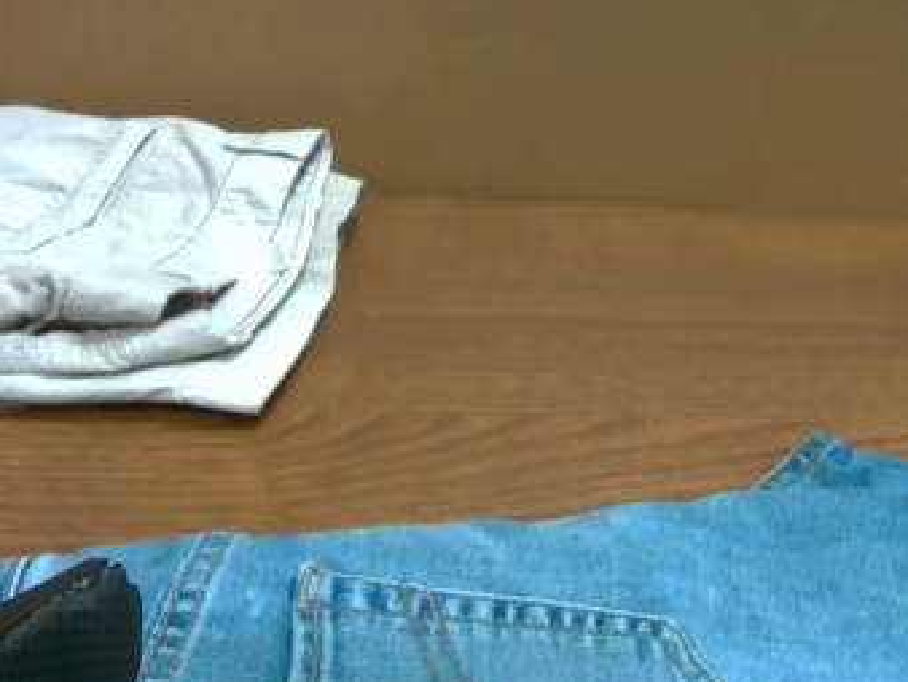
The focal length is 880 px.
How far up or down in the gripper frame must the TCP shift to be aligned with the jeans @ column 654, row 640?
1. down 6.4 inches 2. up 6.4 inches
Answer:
1
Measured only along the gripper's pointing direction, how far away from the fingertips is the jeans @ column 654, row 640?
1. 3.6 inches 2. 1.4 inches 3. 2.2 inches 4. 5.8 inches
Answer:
4
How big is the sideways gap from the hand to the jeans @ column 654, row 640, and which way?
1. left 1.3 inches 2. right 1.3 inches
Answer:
2
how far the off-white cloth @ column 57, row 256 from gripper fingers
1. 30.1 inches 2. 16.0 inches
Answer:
2
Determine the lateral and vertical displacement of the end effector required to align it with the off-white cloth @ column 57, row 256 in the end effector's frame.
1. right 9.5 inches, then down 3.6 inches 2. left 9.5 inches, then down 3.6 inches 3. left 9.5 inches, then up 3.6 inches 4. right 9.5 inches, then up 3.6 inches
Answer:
2
